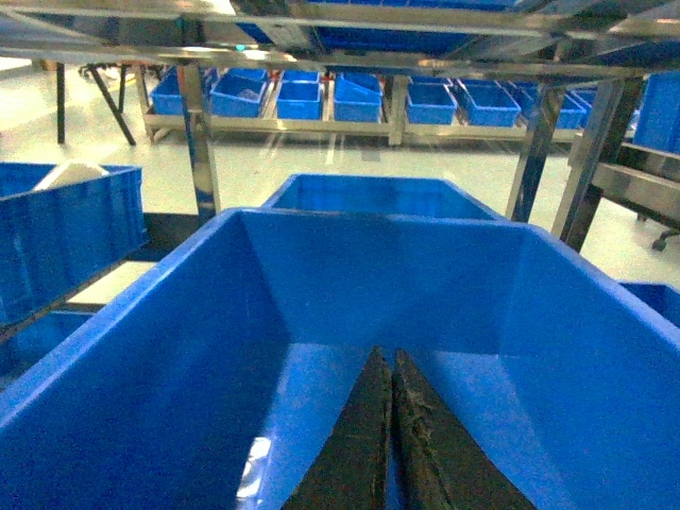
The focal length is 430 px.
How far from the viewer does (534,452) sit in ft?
1.294

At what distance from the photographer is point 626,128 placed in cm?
75.2

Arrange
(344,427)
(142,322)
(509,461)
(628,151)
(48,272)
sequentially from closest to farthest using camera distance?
(344,427) → (142,322) → (509,461) → (48,272) → (628,151)

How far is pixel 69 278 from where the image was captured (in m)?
0.672

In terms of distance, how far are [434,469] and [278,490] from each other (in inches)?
12.83

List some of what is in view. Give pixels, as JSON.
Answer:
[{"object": "large blue crate", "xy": [372, 308]}]

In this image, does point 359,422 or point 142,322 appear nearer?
point 359,422

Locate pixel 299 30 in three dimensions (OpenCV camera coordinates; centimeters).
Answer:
(-4.9, -22.4, 40.4)

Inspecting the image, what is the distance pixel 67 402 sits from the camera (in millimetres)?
202

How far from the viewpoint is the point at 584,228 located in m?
0.858

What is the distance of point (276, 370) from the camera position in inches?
19.24

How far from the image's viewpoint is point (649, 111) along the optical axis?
84.8 cm

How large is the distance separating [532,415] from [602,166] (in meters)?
0.556

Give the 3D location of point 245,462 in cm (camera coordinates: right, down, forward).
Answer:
(-9.0, 17.2, 37.1)

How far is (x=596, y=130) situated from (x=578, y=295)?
0.552m

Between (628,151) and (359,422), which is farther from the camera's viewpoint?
(628,151)

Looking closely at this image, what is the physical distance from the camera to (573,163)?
918mm

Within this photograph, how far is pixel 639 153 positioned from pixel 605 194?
9.0 cm
